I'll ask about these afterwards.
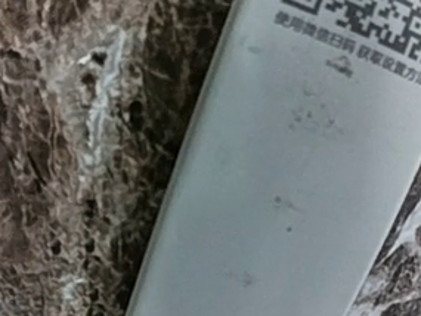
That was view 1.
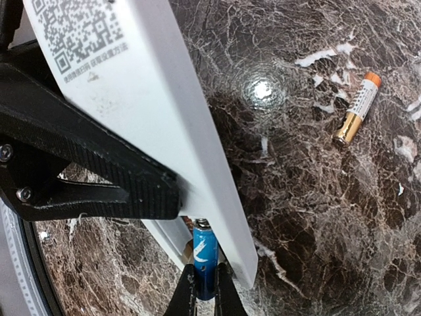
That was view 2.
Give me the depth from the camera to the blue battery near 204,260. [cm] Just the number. 8.3
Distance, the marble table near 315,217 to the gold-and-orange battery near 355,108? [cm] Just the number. 5.9
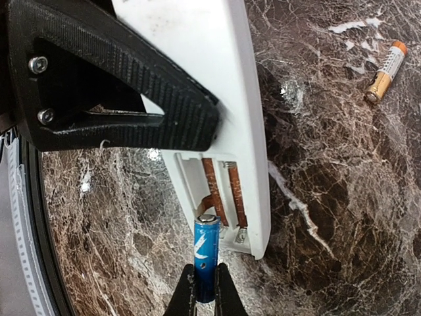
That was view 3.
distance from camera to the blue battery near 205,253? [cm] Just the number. 8.3
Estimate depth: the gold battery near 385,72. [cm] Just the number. 8.5
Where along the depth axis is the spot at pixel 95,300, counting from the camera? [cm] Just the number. 15.9
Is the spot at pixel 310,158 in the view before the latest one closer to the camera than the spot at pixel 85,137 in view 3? No
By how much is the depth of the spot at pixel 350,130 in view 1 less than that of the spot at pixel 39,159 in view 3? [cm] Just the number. 14.7
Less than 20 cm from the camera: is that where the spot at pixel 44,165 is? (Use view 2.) Yes
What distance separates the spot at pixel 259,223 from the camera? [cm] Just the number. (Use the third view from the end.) 7.5
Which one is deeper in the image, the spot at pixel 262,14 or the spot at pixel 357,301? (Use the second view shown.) spot at pixel 262,14
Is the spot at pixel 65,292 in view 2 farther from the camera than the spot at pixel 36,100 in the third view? Yes
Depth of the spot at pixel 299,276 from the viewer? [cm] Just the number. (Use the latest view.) 10.2
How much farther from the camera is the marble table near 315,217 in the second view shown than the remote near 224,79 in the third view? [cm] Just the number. 4.8
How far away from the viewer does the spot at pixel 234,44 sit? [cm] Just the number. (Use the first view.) 6.8
